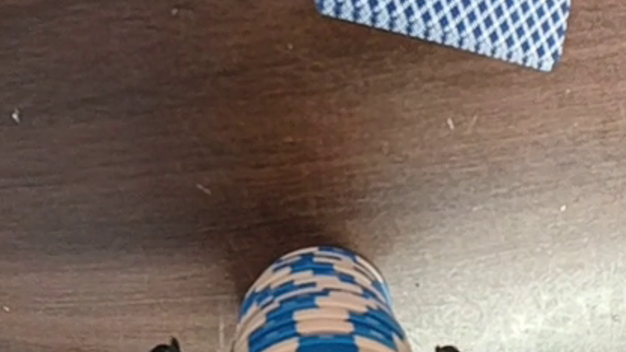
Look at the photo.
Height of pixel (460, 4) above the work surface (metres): 0.017
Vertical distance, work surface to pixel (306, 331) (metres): 0.048
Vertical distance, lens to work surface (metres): 0.131
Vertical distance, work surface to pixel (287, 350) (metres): 0.051
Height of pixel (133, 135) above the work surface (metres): 0.000
